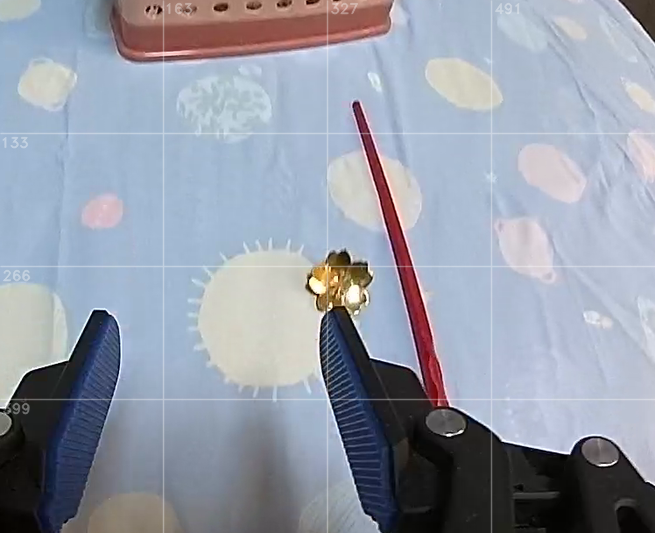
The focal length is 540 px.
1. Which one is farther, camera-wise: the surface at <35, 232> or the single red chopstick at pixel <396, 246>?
I think the single red chopstick at pixel <396, 246>.
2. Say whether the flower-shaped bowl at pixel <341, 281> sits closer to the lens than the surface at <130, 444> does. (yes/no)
no
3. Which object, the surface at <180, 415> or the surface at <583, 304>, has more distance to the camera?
Looks like the surface at <583, 304>.
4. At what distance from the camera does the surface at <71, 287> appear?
Roughly 20.3 centimeters.
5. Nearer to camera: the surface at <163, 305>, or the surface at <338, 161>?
The surface at <163, 305>, it seems.
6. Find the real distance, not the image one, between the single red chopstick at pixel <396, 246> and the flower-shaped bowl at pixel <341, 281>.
Somewhere around 3.9 centimeters.
